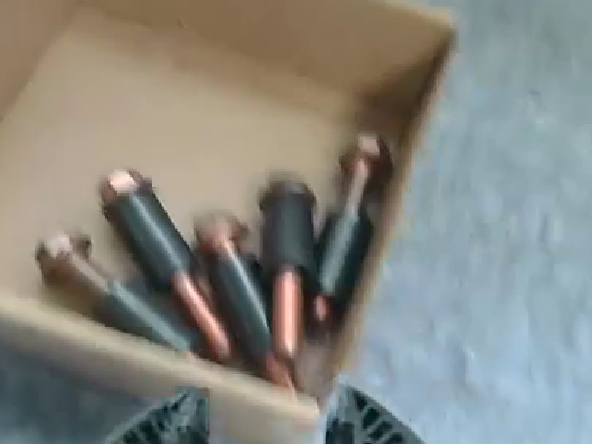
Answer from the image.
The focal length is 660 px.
Input: Depth reading at the box @ (205, 62)? Round it.
Output: about 11 inches
Input: In this picture, how far from the camera is the dark cylindrical metal sleeve @ (136, 213)? Round it.
Output: about 9 inches
